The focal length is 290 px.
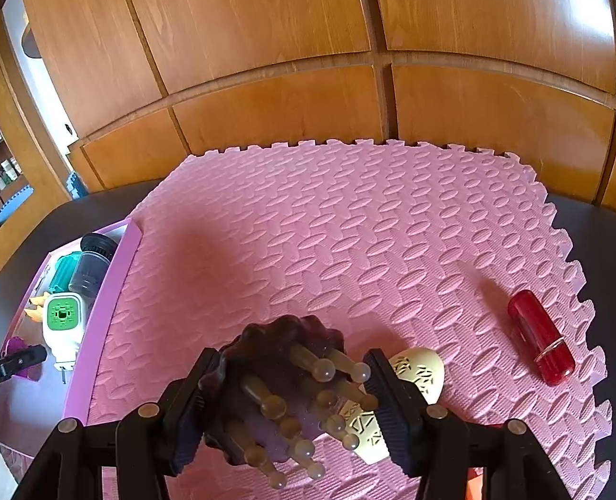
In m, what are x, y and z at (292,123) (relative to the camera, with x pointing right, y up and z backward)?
(-0.023, 0.202, -0.433)

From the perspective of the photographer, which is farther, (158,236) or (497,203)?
(158,236)

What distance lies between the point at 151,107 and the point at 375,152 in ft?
1.414

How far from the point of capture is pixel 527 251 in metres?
0.213

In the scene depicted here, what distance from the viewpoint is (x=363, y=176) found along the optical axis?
33.7cm

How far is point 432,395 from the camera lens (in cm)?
13.1

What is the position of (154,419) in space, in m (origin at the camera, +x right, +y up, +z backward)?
(-0.042, -0.046, -0.063)

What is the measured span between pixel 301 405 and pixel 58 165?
7.234ft

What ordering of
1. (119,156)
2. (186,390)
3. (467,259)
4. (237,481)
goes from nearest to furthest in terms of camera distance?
(186,390)
(237,481)
(467,259)
(119,156)

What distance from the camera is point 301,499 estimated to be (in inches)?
4.63

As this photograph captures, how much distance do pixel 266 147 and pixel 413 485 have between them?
1.612ft

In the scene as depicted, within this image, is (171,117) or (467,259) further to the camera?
(171,117)

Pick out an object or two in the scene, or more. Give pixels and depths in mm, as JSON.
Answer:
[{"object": "pink foam mat", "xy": [346, 238], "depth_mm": 264}, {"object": "red cylinder", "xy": [538, 338], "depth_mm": 138}]

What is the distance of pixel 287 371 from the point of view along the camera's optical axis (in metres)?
0.089

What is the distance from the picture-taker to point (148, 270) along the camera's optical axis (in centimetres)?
28.5

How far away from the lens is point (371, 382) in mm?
94

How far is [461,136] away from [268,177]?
0.282 metres

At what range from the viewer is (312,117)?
417mm
